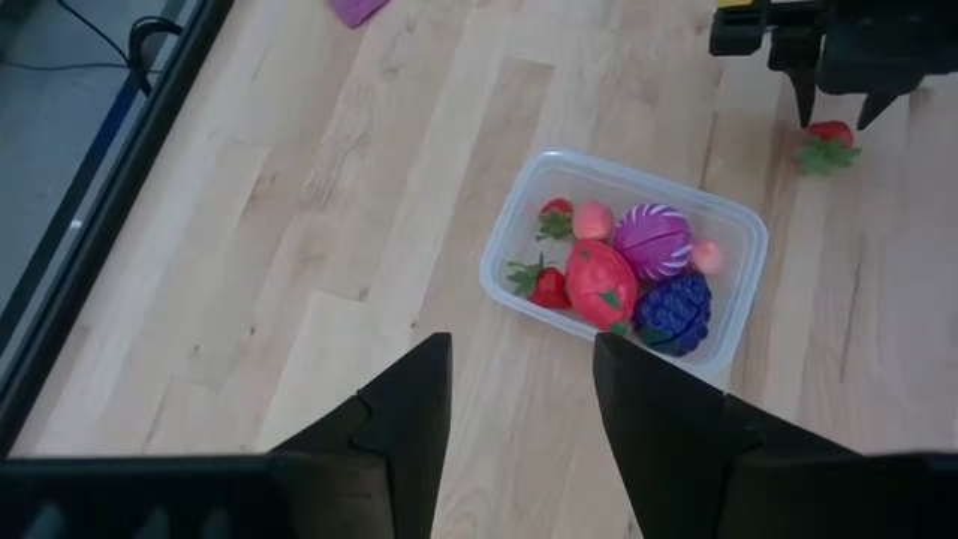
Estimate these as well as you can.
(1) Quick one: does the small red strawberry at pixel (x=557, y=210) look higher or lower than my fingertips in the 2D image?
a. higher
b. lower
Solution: a. higher
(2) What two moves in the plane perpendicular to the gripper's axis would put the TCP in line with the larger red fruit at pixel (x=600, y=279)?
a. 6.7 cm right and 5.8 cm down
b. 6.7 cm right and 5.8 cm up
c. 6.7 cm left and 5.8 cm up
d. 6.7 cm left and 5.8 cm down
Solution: a. 6.7 cm right and 5.8 cm down
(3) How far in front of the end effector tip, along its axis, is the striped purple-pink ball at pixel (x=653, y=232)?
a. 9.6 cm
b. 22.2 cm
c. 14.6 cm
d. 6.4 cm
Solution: b. 22.2 cm
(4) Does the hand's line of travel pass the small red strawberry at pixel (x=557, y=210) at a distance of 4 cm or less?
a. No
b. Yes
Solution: a. No
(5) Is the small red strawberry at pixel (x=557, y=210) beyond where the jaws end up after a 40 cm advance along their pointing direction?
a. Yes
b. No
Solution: b. No
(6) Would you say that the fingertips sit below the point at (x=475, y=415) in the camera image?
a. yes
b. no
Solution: b. no
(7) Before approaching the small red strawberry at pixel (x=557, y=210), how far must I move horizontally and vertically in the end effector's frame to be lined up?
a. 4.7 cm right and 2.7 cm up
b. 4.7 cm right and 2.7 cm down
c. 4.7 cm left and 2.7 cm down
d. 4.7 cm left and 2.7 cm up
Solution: b. 4.7 cm right and 2.7 cm down
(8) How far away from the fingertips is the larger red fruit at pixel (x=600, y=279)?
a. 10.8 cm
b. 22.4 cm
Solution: b. 22.4 cm
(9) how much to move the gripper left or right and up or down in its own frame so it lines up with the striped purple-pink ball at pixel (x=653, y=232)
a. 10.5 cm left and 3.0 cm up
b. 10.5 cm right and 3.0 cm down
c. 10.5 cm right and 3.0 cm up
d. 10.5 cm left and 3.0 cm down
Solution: b. 10.5 cm right and 3.0 cm down
